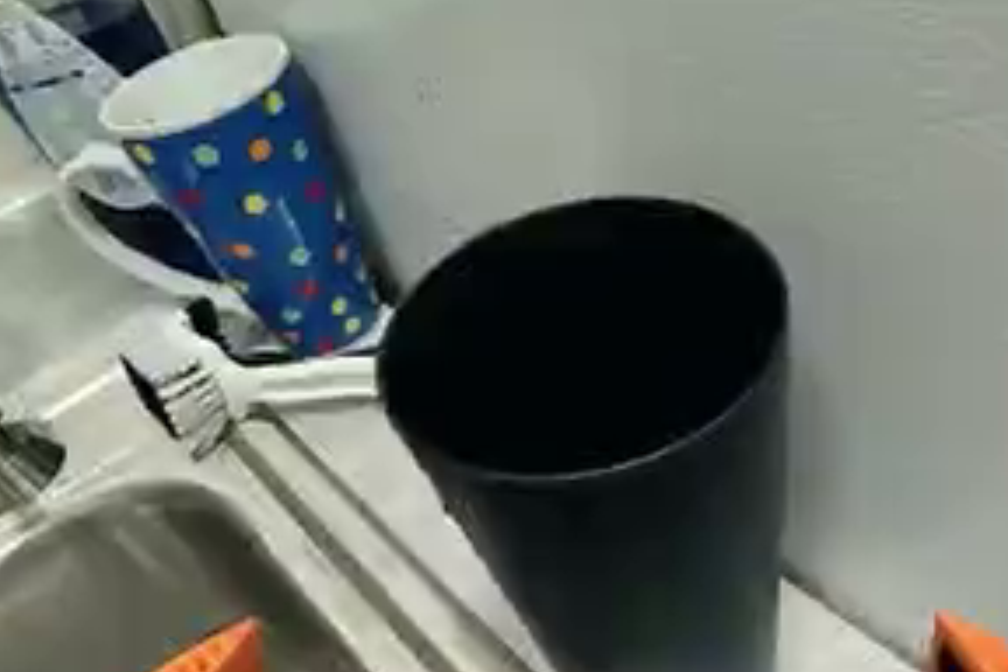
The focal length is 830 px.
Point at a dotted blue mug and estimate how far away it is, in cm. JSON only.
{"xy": [218, 124], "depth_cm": 35.3}
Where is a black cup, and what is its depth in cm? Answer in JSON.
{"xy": [582, 376], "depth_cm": 22.9}
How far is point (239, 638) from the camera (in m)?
0.174
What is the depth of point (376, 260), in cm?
48.2
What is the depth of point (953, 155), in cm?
16.4
